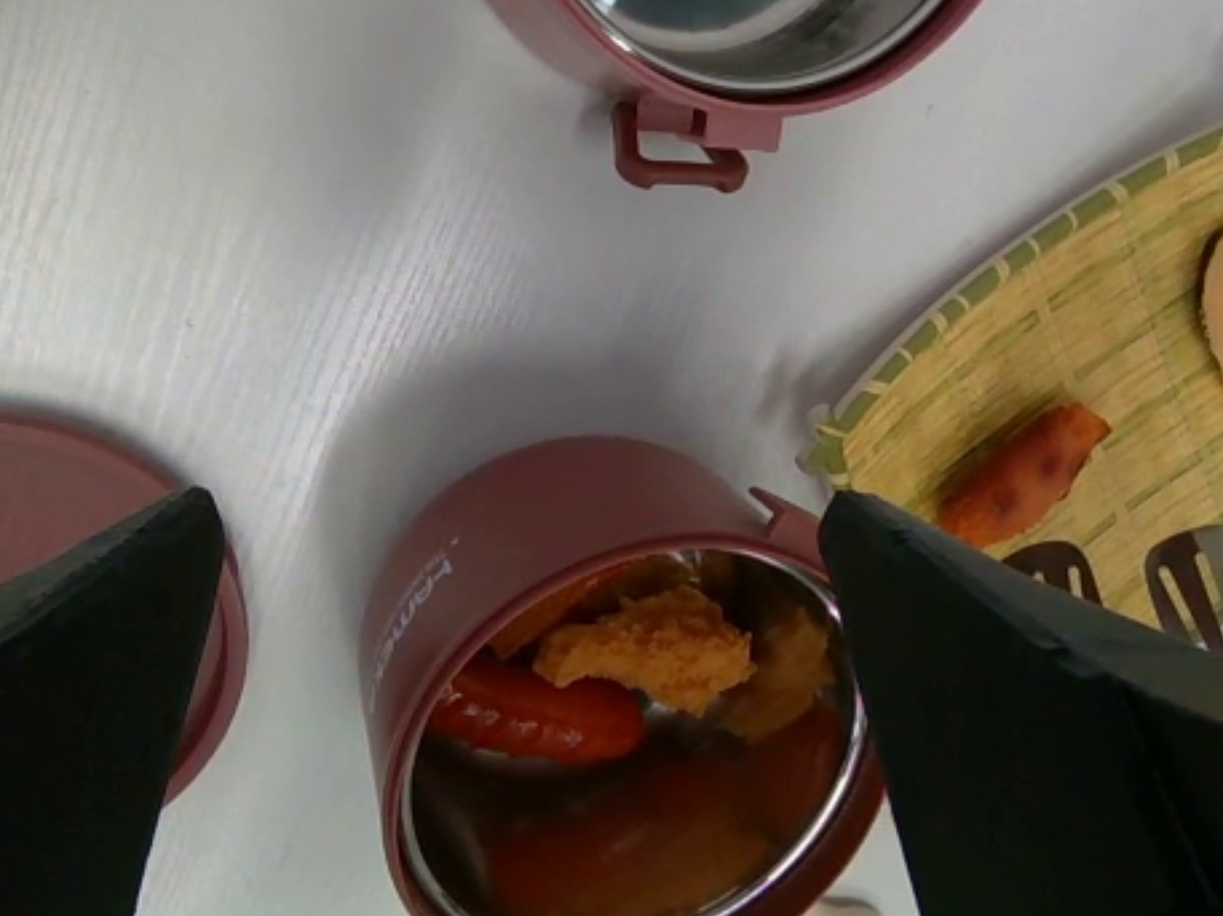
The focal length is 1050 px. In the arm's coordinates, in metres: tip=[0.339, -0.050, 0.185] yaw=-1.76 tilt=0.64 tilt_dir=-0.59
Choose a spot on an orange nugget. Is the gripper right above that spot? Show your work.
Orange nugget: at (1034, 467)
Spot straight below the gripper: (371, 286)
Gap right in the picture ~ 0.227 m
Gap up in the picture ~ -0.069 m
Picture right, in the arm's axes = (cos(yaw), sin(yaw)) = (cos(-1.76), sin(-1.76)) = (-0.188, -0.982)
Picture up, in the arm's axes = (-sin(yaw), cos(yaw)) = (0.982, -0.188)
Move = gap right * picture right + gap up * picture up = 0.227 * (-0.188, -0.982) + (-0.069) * (0.982, -0.188) = (-0.110, -0.210) m
Goal = tip + move = (0.339, -0.050) + (-0.110, -0.210) = (0.229, -0.260) m
Distance to move = sqrt((-0.110)**2 + (-0.210)**2) = 0.237 m
Lined up (within 0.02 m)? 0.237 >= 0.02, so no
